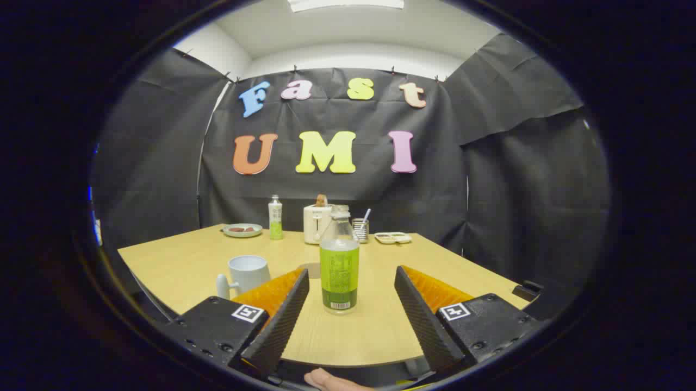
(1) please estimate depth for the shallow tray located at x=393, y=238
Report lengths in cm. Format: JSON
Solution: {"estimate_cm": 74.0}
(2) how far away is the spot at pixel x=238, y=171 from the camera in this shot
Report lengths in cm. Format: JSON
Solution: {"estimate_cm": 97.1}
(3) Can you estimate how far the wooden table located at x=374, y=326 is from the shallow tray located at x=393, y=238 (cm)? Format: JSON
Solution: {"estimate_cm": 55.8}
